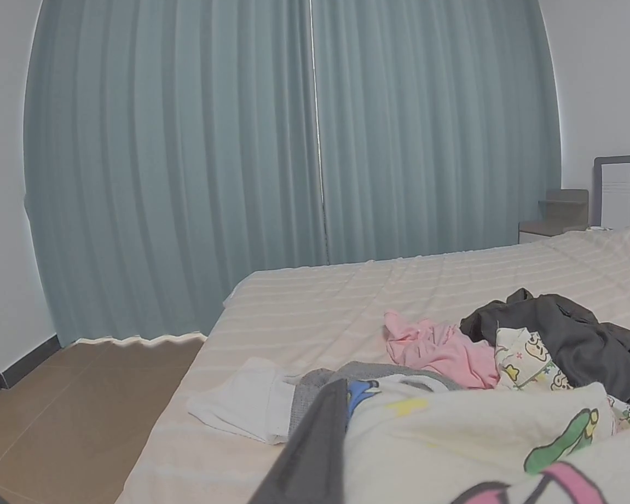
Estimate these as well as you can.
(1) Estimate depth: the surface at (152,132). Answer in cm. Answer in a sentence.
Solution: From the viewpoint of this photo, the surface at (152,132) is 126 cm away.
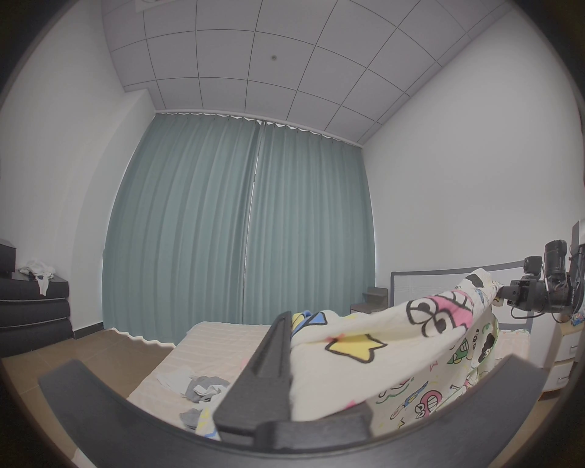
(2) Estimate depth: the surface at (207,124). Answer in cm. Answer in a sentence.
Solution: From the viewpoint of this photo, the surface at (207,124) is 172 cm away.
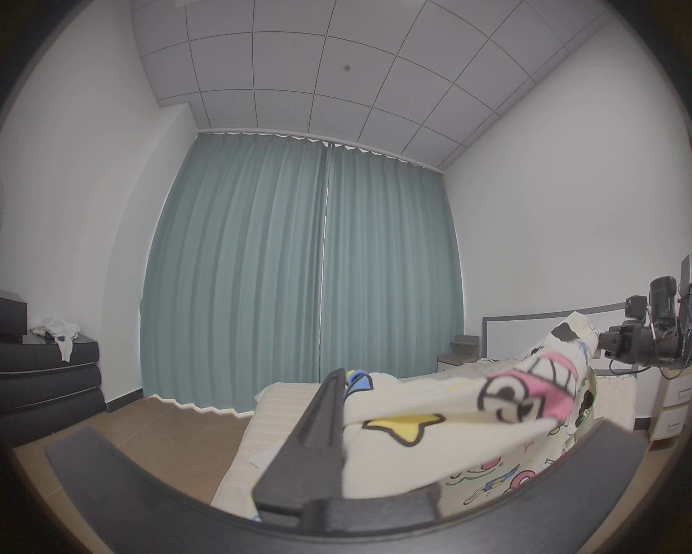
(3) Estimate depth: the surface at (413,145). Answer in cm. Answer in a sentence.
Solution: From the viewpoint of this photo, the surface at (413,145) is 197 cm away.
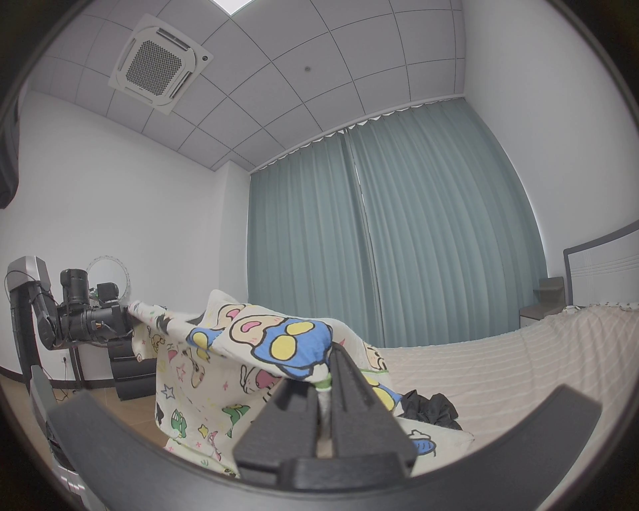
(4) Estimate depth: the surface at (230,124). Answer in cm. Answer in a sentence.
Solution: From the viewpoint of this photo, the surface at (230,124) is 167 cm away.
